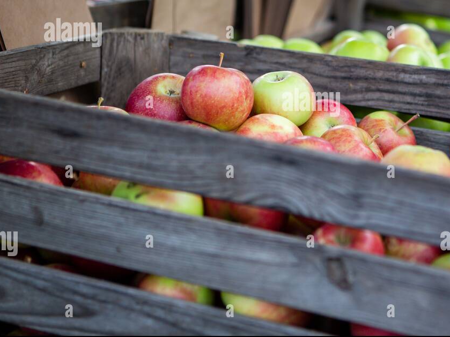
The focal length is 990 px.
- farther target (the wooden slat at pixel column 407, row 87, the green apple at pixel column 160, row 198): The wooden slat.
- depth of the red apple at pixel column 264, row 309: 0.810 metres.
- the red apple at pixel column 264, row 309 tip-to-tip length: 0.073 metres.
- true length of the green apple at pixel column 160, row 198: 0.078 metres.
